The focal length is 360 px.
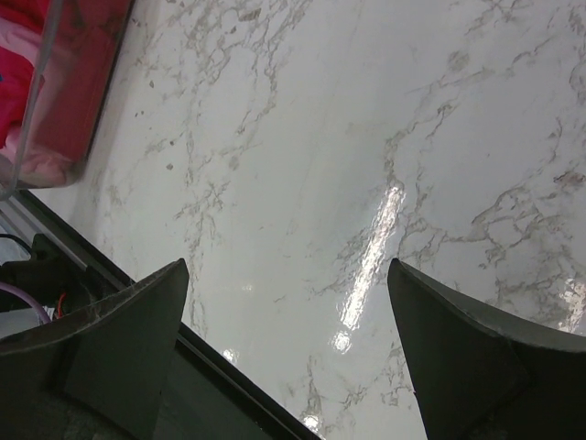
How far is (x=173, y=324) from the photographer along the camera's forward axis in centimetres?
13.2

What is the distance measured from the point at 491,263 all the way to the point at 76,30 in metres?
0.458

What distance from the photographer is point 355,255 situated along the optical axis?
0.257 metres

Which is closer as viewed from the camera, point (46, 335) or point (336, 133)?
point (46, 335)

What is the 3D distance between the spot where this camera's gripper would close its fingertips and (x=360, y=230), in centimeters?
11.9

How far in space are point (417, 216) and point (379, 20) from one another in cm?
14.3

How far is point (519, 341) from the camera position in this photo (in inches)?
2.69

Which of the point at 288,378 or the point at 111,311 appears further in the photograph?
the point at 288,378

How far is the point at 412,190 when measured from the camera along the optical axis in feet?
0.774

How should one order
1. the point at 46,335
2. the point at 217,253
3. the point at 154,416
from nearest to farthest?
1. the point at 46,335
2. the point at 154,416
3. the point at 217,253

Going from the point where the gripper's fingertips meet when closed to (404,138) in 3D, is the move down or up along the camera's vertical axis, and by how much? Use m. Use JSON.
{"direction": "up", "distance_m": 0.076}

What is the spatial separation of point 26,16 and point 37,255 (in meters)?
0.315

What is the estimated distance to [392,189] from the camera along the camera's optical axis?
9.61 inches

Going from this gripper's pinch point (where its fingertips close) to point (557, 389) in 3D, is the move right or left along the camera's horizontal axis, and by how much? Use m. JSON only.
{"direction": "right", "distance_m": 0.044}

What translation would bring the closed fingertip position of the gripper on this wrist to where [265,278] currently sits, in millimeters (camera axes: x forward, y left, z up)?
(153, 19, -27)

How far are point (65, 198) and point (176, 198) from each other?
9.89 inches

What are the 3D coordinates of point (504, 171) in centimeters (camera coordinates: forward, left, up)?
(20.7, -12.4, 2.9)

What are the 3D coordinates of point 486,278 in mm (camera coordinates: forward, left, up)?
(209, -115, -34)

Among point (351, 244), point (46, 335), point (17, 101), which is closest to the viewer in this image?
point (46, 335)

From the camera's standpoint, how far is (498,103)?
0.210 m

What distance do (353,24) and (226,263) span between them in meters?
0.222

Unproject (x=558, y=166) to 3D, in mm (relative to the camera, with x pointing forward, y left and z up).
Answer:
(192, -145, 30)

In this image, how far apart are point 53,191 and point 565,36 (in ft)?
2.019

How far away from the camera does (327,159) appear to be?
27.3cm

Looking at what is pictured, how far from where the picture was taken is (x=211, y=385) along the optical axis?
33.1cm

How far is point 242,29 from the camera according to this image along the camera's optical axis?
0.328 m

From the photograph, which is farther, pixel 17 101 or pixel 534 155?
pixel 17 101
